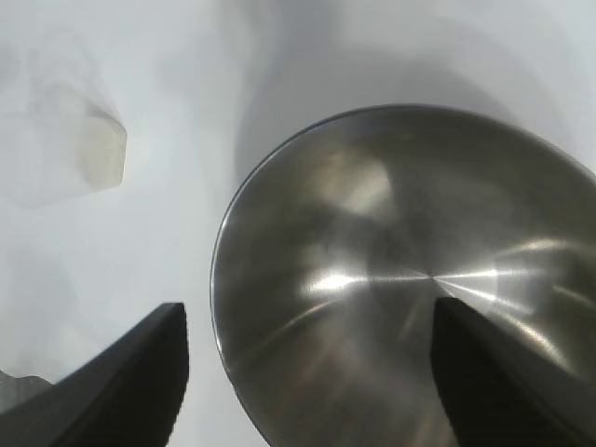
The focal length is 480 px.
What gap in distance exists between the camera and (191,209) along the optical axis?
37.3 centimetres

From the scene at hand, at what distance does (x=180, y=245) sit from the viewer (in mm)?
381

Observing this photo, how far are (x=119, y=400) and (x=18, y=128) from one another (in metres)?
0.431

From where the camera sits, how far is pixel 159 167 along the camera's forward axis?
37.8cm

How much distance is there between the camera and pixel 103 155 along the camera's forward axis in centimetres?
37.5

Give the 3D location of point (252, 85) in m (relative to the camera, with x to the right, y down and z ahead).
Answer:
(-0.034, -0.091, 0.340)

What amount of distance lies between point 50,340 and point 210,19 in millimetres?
328

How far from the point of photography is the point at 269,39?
331 mm

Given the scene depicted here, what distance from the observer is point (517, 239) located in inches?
11.17

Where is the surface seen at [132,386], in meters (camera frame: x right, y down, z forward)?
(-0.030, 0.032, 0.087)

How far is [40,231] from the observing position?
43.8 centimetres

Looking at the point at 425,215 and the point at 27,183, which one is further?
the point at 27,183

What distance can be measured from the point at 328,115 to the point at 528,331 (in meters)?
0.183

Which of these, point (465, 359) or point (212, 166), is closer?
point (465, 359)

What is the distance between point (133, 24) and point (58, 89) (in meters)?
0.096

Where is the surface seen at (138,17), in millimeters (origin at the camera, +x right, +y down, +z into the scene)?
(-125, -150, 370)

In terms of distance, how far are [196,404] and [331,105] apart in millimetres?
266

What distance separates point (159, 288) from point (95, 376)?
1.055ft

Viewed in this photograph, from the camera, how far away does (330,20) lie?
314 millimetres

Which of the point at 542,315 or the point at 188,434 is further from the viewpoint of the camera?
the point at 188,434

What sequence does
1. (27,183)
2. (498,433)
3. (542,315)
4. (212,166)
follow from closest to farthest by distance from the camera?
(498,433)
(542,315)
(212,166)
(27,183)

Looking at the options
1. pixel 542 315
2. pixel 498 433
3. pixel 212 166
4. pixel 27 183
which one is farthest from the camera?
pixel 27 183

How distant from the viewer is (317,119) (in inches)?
12.84
